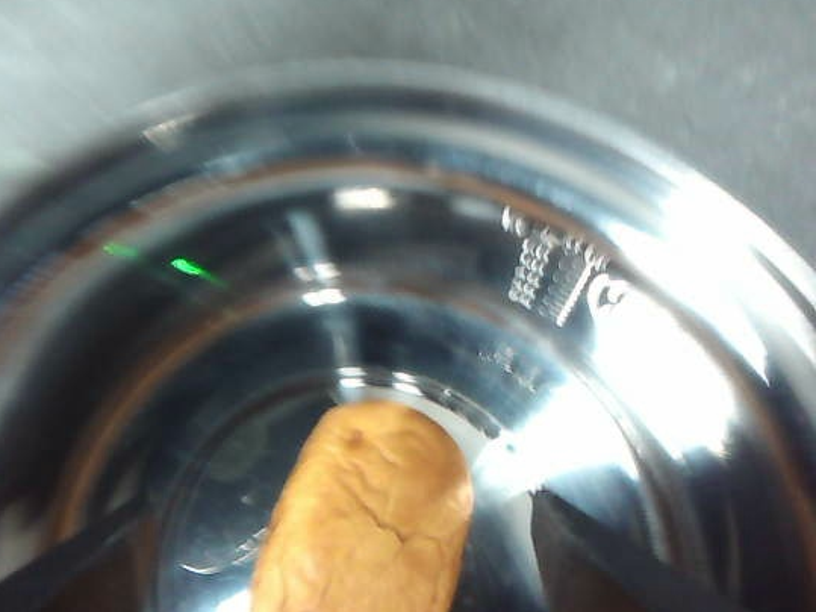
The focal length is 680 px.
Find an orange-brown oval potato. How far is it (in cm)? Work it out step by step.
Location: (356, 573)
Edge pixels: (262, 548), (455, 587)
Span in pixels = √((455 - 262)² + (587 - 548)²) = 197 px
Actual span ≈ 4.8 cm
Distance from the camera = focal length · actual span / span in pixels = 680 · 4.8 / 197 = 16.6 cm
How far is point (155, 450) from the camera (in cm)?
23.8
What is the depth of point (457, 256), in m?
0.198
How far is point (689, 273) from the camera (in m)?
0.147
